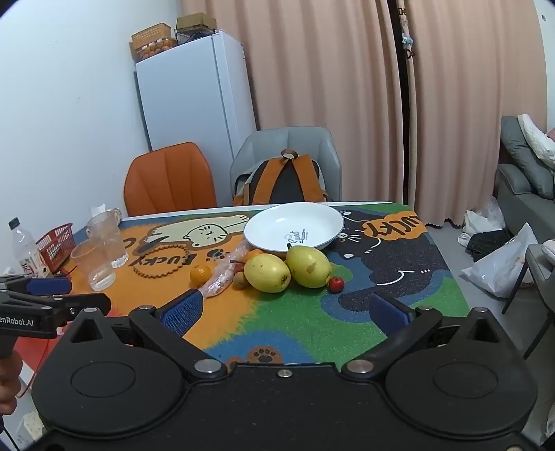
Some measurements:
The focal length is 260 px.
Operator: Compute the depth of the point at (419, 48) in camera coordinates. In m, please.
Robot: 1.162 m, roughly.
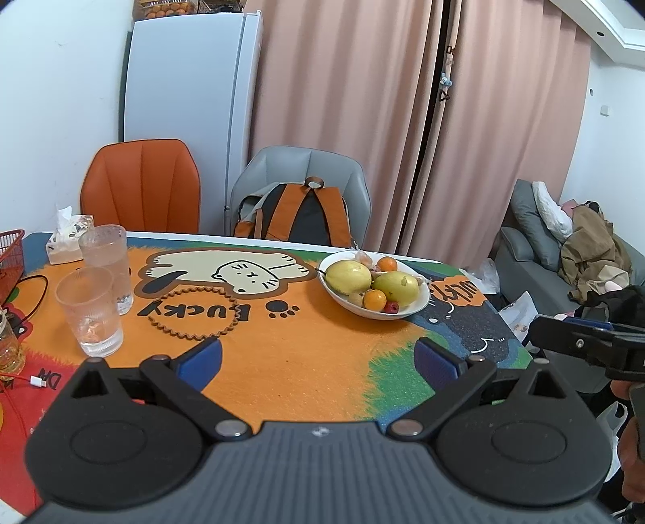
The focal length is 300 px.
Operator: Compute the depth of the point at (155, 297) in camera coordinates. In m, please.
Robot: 0.440 m, roughly.
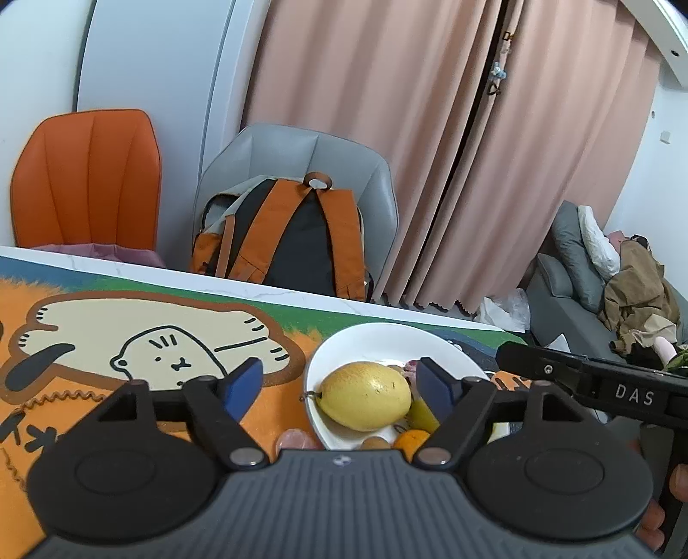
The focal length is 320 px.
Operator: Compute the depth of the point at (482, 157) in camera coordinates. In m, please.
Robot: 1.352 m, roughly.
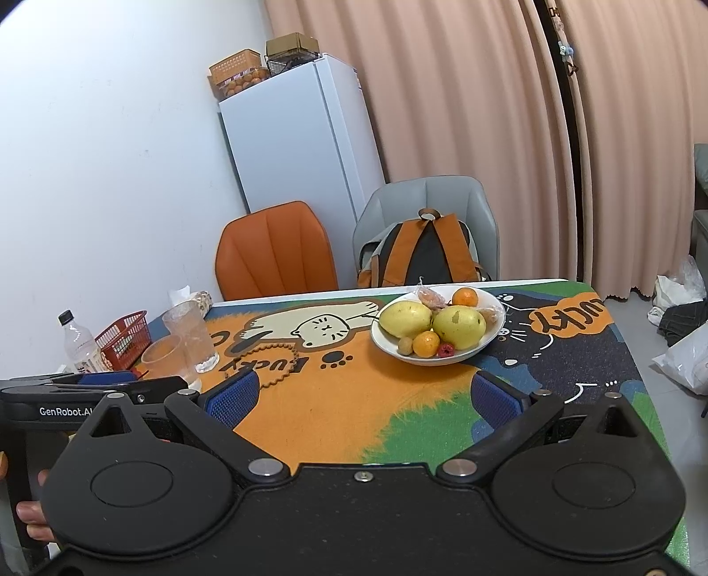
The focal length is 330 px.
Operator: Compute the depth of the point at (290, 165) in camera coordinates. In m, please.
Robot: 1.249 m, roughly.
